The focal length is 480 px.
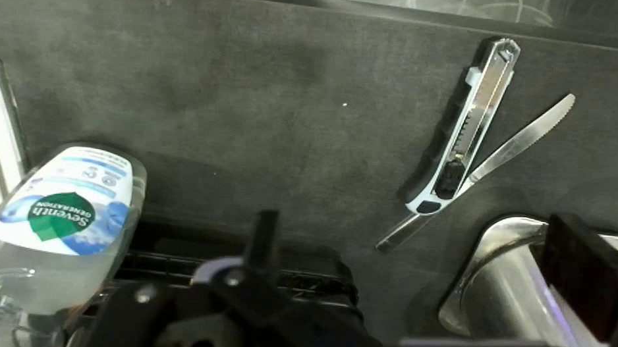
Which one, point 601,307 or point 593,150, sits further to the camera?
point 593,150

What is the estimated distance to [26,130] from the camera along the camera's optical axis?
15.47 inches

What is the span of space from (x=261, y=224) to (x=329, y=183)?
0.284m

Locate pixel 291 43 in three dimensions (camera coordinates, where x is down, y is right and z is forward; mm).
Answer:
(-96, -13, 357)

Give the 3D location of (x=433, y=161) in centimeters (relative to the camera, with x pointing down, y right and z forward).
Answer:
(-1.0, 10.5, 40.2)

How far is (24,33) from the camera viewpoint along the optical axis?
351 millimetres

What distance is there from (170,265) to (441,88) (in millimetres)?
268

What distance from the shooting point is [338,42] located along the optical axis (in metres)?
0.358

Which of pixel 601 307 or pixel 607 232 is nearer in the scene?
pixel 601 307

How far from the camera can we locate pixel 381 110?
15.27 inches

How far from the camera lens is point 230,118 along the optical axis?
15.36 inches

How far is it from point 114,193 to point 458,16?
0.949 ft

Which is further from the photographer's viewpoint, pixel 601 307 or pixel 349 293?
pixel 349 293

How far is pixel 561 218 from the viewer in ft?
0.485

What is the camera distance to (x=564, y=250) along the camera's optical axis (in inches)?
5.69

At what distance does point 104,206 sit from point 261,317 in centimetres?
28.4

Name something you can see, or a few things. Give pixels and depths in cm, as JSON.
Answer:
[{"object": "cutter", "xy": [462, 132], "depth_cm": 37.9}, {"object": "bench", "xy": [271, 91], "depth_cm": 37.8}, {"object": "bottle", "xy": [57, 237], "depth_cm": 30.8}]

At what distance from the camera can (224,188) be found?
1.400ft
